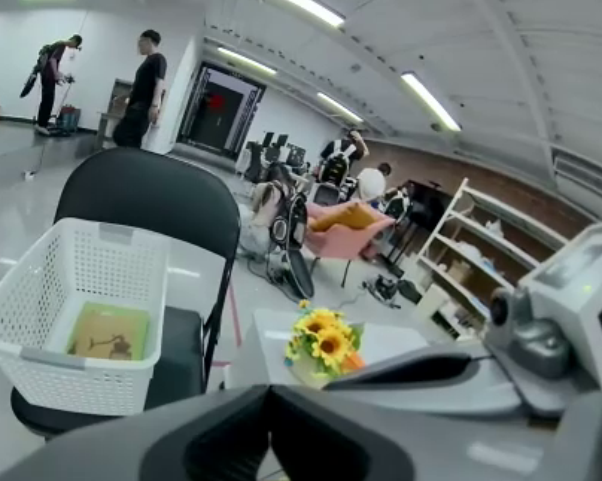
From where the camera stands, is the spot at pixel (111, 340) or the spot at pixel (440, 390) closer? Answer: the spot at pixel (440, 390)
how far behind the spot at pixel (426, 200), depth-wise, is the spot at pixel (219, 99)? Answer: 1.69 m
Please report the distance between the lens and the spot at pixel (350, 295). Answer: 2.27 m
